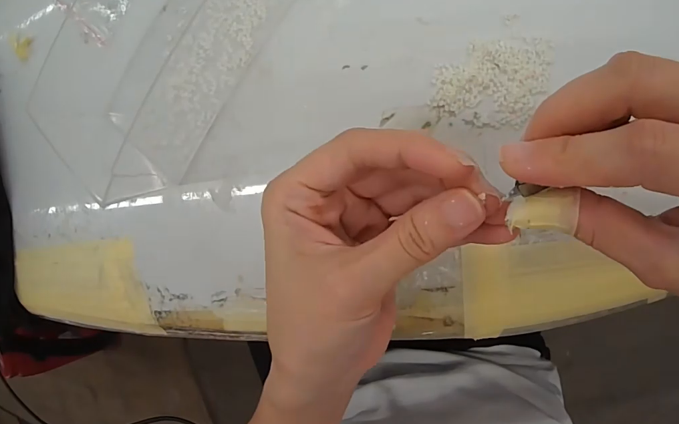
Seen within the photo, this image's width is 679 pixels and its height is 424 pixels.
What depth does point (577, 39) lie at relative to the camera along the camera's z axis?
182 mm

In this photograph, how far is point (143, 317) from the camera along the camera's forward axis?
26.2 cm

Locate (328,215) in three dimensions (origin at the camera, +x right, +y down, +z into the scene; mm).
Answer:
(-4, 1, 154)

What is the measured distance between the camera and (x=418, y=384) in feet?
1.106

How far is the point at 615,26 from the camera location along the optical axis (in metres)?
0.174

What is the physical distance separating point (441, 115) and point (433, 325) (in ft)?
0.383

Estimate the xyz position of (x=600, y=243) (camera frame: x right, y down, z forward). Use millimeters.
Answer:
(76, 12, 104)

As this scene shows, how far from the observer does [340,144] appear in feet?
0.447

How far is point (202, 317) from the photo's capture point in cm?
25.4

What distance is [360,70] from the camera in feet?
0.686

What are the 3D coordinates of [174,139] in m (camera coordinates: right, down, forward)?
(-0.102, -0.041, 0.235)

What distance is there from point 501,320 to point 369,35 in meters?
0.176

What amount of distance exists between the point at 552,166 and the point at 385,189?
71 mm

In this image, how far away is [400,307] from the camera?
0.734 feet

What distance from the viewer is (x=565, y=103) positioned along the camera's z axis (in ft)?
0.321
